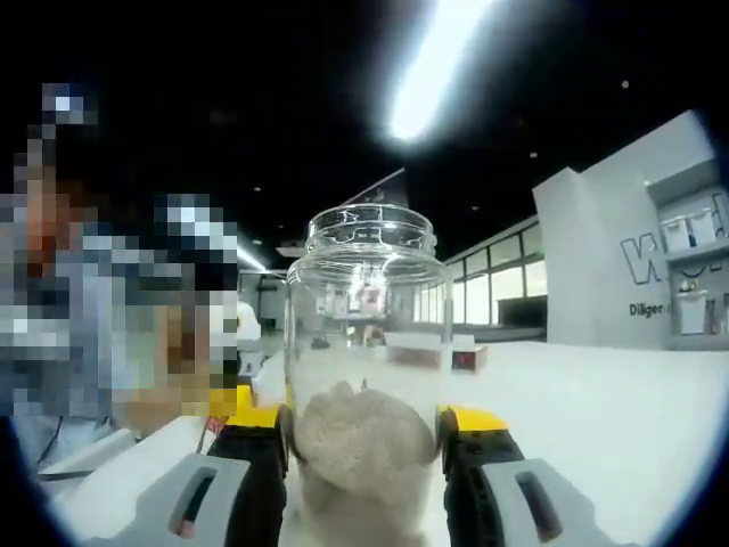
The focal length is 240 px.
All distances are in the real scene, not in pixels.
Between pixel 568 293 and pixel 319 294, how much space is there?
2860 mm

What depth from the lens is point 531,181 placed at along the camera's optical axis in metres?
2.293

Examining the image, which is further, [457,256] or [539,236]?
[457,256]

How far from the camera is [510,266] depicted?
3.616 metres

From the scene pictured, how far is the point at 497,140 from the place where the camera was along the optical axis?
6.004 feet

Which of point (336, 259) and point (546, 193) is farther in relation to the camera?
point (546, 193)

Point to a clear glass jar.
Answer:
(365, 342)

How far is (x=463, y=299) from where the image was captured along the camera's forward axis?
5.015 meters

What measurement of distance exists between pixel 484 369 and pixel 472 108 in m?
2.181

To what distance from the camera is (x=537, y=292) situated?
9.908 feet

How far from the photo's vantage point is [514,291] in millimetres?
3534

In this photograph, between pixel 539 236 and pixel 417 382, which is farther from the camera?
pixel 539 236

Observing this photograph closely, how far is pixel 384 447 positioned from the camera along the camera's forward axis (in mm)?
69

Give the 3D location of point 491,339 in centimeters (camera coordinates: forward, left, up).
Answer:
(223.5, -129.6, -46.5)

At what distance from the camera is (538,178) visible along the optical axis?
7.156 feet

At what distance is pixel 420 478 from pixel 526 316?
3.585 meters

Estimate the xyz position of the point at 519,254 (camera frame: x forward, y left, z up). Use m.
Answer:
(3.407, -2.566, 0.664)

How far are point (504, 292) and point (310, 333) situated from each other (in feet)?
14.628
